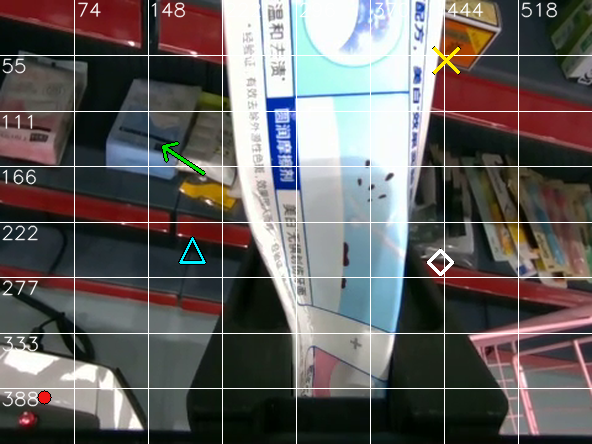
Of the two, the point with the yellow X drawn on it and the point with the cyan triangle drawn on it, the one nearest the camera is the point with the yellow X drawn on it.
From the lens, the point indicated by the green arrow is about 71.9 cm away.
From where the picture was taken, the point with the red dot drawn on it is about 80.7 cm away.
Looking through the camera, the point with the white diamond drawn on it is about 77.6 cm away.
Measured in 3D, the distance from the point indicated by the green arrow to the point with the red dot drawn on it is 56.6 cm.
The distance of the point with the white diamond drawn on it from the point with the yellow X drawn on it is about 48.6 cm.
